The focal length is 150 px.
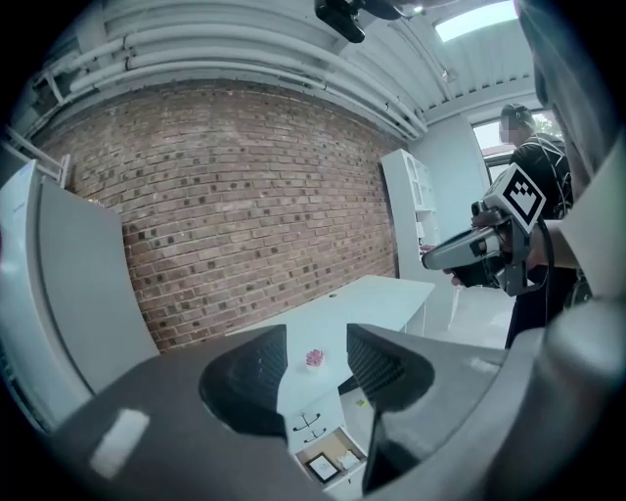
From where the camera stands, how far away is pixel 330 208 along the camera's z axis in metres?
1.083

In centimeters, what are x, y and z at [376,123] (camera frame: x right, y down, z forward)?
(82.0, -169.8, 149.9)

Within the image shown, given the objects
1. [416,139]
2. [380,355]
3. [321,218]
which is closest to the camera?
[380,355]

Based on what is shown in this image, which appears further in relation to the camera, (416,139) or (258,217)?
(416,139)

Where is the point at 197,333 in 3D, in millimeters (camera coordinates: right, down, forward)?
(-645, 451, 622)

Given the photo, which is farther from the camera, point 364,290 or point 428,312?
point 428,312

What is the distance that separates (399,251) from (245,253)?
1.470 meters

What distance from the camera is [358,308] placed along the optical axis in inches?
30.64

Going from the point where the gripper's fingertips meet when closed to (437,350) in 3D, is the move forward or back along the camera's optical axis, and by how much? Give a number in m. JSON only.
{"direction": "back", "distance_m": 0.062}

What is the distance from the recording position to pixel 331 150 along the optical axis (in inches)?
42.95

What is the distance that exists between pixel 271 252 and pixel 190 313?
0.573 metres

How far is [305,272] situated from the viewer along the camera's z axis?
0.978m

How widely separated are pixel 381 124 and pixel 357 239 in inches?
69.48

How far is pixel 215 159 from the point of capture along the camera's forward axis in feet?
2.188

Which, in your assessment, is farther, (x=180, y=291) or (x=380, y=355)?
(x=180, y=291)

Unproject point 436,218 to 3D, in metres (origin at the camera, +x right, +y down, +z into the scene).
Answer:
(1.868, -0.503, 1.835)

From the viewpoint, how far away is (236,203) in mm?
746

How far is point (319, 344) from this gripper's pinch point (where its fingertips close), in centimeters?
56.0

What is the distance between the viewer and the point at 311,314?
82.3cm

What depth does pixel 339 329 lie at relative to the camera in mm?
636

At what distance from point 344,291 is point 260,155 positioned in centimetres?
109.4

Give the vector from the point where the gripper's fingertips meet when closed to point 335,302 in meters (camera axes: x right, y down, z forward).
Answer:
(0.125, 0.275, 0.795)

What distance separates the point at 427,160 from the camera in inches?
70.88

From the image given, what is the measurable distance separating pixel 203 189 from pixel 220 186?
92 millimetres

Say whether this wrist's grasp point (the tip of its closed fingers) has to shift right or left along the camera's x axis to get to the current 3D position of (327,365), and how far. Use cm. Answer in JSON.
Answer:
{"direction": "right", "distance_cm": 3.7}

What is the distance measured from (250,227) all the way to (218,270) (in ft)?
0.973

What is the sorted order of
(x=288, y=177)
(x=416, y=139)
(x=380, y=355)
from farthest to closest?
(x=416, y=139), (x=288, y=177), (x=380, y=355)
